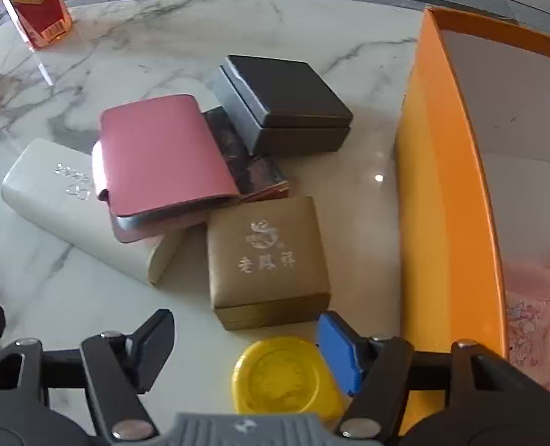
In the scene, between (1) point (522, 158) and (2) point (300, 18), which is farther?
(2) point (300, 18)

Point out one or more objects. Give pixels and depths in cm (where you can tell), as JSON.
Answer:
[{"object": "wallet", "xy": [161, 157], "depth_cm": 21.5}, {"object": "glasses case", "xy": [68, 209]}, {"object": "storage box", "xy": [445, 209]}]

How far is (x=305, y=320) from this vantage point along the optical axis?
20.5 centimetres

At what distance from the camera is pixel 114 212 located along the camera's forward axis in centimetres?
18.8

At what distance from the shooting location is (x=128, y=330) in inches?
8.36

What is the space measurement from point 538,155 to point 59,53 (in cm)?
49.8

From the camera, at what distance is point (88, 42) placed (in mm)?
376

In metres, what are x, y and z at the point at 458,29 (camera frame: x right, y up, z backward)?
(0.103, 0.106, -0.178)

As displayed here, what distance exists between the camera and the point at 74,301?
0.222 m

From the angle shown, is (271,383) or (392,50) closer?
(271,383)

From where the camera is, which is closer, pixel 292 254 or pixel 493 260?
pixel 493 260

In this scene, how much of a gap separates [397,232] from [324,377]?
0.349 feet

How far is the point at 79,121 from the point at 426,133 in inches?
11.17

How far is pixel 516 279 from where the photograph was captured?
0.172m

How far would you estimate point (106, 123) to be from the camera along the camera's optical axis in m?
0.228

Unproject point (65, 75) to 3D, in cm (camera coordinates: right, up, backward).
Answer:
(-21.9, 15.8, -34.6)

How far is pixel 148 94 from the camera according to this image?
1.037ft

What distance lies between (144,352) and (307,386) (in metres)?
0.106
